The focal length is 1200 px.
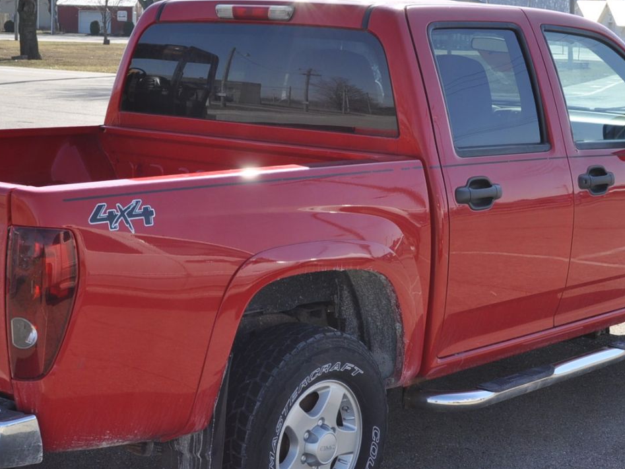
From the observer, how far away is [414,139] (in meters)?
4.54

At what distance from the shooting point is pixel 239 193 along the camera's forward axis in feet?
12.4

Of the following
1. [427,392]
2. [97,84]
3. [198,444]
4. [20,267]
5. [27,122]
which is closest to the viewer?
[20,267]

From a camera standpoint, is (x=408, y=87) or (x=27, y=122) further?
(x=27, y=122)

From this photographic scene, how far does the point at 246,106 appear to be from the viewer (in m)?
5.04

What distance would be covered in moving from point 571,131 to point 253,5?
1483mm

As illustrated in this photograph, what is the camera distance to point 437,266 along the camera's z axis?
14.8 feet

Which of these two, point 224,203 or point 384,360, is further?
point 384,360

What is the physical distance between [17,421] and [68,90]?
24.3 metres

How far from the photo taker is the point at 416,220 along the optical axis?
14.5 feet

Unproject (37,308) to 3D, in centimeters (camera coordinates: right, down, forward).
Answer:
(-77, 21, 331)

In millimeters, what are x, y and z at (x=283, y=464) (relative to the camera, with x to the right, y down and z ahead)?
(-101, 797, 4119)

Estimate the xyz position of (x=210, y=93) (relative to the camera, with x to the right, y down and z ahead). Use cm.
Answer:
(-44, -61, 520)

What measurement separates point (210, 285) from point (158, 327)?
0.22 meters

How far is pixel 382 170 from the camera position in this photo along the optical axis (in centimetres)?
429

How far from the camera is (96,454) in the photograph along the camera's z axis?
16.5 feet

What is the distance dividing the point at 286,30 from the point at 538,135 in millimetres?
1150

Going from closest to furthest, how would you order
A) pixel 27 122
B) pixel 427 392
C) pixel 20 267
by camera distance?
pixel 20 267, pixel 427 392, pixel 27 122

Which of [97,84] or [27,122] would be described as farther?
[97,84]

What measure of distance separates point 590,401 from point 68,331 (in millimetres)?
3540

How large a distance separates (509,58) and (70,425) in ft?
8.48

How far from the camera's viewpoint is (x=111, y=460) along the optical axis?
500cm

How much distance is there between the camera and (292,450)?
414 centimetres
